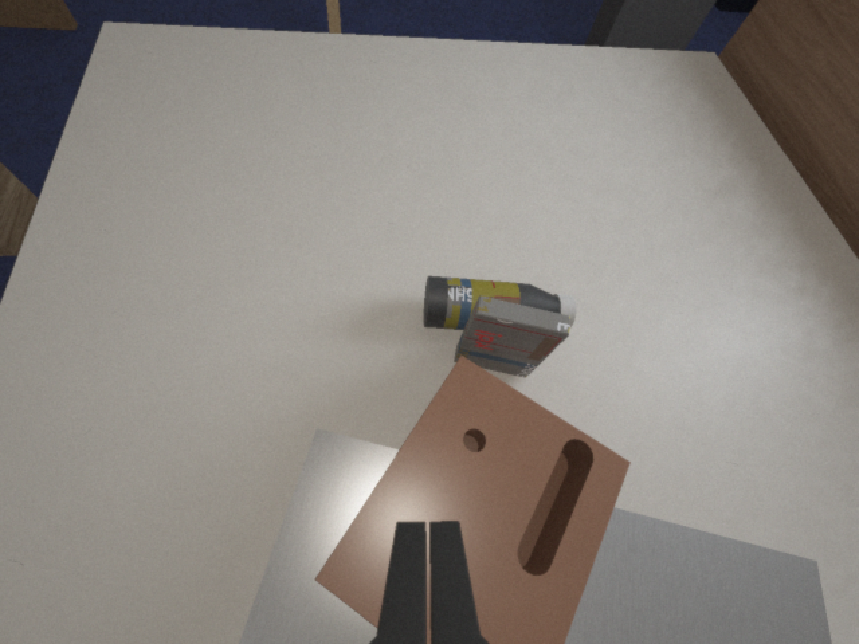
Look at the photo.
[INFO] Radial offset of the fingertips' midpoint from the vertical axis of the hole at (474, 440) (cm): 6.2 centimeters
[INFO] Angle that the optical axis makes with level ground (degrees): 63 degrees
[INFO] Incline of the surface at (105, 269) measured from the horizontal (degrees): 0 degrees
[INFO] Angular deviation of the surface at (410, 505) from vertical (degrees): 90 degrees
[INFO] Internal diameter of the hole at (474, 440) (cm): 1.4 centimeters
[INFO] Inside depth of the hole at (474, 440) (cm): 2.0 centimeters
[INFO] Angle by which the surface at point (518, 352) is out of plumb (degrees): 0 degrees
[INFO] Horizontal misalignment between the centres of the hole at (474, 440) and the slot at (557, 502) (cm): 5.7 centimeters
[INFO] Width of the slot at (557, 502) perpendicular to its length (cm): 1.9 centimeters
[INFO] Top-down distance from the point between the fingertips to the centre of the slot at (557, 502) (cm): 8.6 centimeters
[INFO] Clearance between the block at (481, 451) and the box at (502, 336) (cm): 2.5 centimeters
